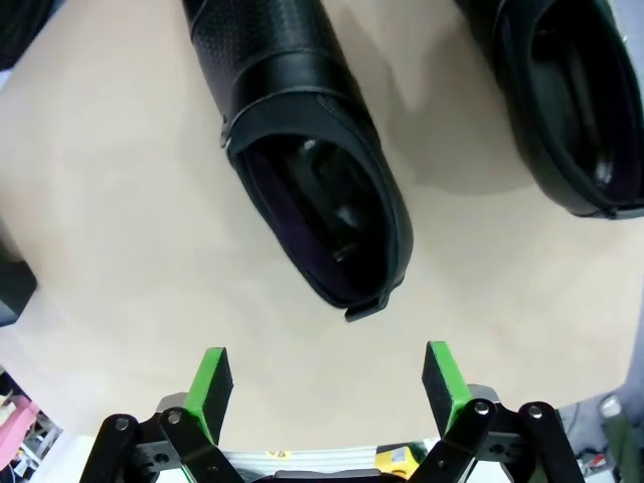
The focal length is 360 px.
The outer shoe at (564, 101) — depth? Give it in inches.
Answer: 7.0
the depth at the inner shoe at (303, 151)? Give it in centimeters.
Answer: 17.6
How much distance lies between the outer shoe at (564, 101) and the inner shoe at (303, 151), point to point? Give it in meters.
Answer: 0.163
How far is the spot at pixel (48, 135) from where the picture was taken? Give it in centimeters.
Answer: 27.9
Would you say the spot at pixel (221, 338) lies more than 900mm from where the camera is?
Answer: no
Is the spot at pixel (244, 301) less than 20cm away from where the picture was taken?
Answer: no
